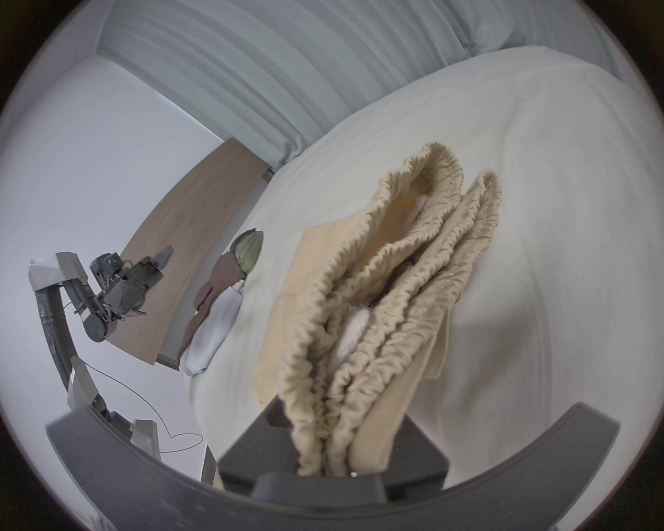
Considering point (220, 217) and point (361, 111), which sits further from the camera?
point (220, 217)

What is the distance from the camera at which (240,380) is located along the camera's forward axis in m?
0.247

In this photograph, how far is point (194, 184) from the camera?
866mm

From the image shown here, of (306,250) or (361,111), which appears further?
(361,111)

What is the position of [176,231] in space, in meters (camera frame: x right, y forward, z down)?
(-0.830, 0.771, -0.184)

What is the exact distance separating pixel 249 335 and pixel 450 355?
1.026ft

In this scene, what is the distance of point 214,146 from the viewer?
3.415ft

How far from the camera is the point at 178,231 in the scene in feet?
2.554

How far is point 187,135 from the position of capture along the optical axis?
0.883m

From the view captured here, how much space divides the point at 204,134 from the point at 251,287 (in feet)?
4.613

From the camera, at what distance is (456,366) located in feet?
0.317

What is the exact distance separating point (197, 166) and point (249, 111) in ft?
1.635

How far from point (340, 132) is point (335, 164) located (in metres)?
0.417

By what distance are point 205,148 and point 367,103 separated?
3.714ft

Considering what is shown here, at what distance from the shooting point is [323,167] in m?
0.535

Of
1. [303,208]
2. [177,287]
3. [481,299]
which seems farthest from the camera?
[177,287]

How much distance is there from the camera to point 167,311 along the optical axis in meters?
0.672

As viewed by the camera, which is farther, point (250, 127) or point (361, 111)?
point (250, 127)

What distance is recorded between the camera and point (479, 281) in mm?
112

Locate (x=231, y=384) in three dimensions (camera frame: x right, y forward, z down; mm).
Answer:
(-175, 256, 209)

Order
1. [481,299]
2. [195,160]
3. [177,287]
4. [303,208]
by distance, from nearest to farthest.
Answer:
[481,299]
[303,208]
[177,287]
[195,160]

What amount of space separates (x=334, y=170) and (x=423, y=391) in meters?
0.493

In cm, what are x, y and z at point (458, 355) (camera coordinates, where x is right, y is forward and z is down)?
(8.7, 10.0, 6.1)
